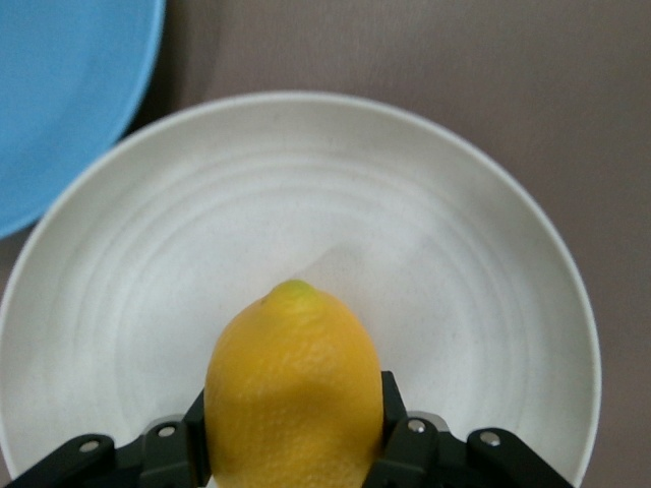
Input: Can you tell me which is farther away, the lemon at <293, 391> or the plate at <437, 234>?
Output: The plate
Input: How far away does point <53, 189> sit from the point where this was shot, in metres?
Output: Roughly 0.140 m
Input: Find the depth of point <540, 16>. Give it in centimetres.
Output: Roughly 15.3 cm
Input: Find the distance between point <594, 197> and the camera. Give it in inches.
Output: Roughly 6.3 in
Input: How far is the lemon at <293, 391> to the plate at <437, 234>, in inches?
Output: Roughly 3.4 in
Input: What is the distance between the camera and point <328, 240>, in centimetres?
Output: Roughly 15.8 cm
